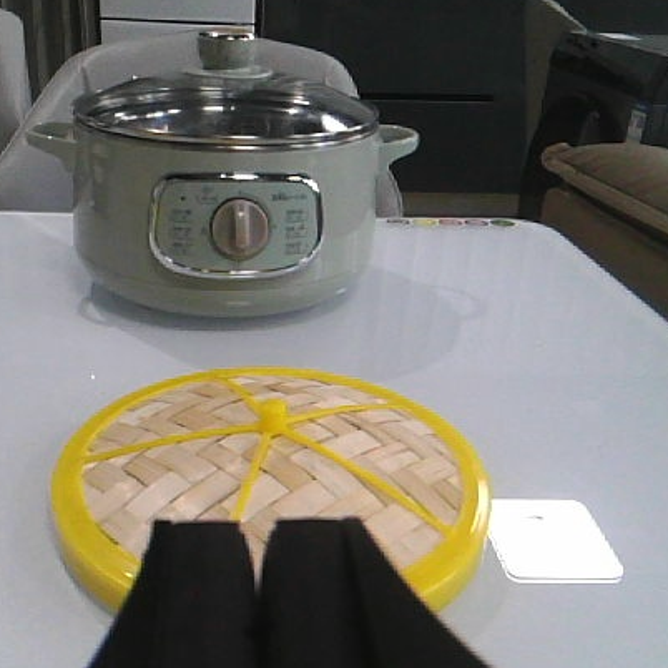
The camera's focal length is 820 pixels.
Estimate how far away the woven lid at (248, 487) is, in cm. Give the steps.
Real size: about 21.5 cm
Endpoints: (54, 487), (487, 487)
Size in pixels = 487 - 54 = 433 px
Depth = focal length * real size / size in pixels = 820 * 21.5 / 433 = 40.7 cm
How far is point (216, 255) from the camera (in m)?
0.56
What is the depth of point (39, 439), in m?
0.47
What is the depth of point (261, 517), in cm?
36.5
